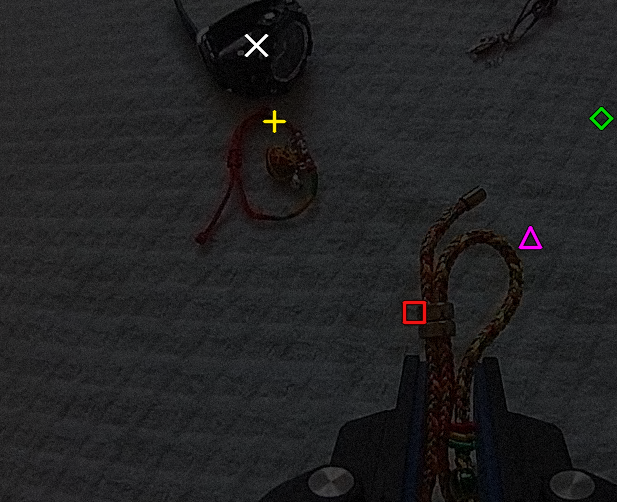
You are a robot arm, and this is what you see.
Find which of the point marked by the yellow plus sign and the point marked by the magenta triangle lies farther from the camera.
The point marked by the yellow plus sign.
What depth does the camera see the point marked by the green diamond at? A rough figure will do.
Around 32 cm.
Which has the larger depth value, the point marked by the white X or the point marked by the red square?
The point marked by the white X.
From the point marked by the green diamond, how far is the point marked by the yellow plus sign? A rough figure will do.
Around 21 cm.
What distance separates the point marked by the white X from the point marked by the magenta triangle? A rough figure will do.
Around 19 cm.
